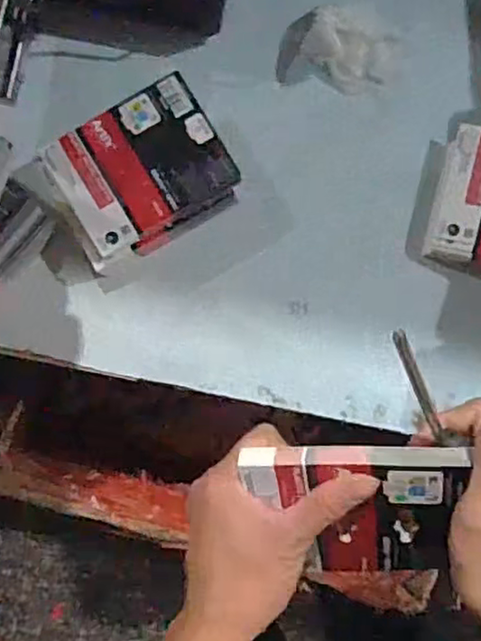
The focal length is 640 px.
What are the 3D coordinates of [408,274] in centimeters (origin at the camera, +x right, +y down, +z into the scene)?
(14.3, -4.0, 55.4)

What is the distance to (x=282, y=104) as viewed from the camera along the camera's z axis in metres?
0.55

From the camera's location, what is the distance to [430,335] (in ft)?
1.83

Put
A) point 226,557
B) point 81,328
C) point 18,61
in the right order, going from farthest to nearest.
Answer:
point 81,328 → point 18,61 → point 226,557

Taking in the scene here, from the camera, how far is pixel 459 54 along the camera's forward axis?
564mm

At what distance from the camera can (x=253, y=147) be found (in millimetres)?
545

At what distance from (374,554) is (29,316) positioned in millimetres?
390

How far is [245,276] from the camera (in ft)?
1.83

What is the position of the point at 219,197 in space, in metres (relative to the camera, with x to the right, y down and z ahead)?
(-0.017, -0.100, 0.520)

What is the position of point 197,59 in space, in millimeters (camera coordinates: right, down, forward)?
(-37, -223, 543)

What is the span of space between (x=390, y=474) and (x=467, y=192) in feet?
1.01

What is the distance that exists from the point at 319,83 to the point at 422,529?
1.218 ft

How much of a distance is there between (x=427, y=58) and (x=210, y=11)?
0.631ft

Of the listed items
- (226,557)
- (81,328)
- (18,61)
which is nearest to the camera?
(226,557)

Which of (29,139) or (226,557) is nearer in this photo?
(226,557)

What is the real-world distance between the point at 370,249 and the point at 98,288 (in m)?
0.23

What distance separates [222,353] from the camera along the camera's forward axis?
555 millimetres

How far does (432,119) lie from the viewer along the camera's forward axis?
0.56 m

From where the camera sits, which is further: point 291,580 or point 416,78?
point 416,78

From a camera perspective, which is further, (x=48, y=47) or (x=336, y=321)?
(x=336, y=321)

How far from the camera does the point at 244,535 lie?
0.32 metres

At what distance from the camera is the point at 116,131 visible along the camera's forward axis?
19.70 inches

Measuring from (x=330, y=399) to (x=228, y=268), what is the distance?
0.14 metres
